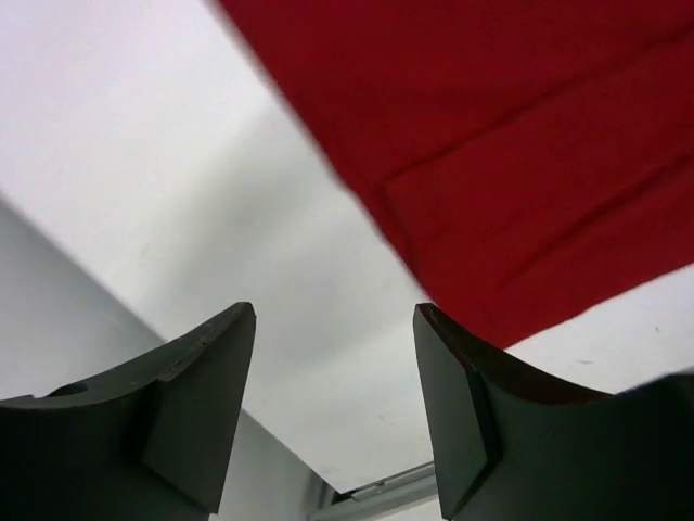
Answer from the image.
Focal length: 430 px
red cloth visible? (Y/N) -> Y
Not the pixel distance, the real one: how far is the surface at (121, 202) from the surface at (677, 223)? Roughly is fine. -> Just about 316 mm.
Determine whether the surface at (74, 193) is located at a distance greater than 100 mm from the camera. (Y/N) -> Y
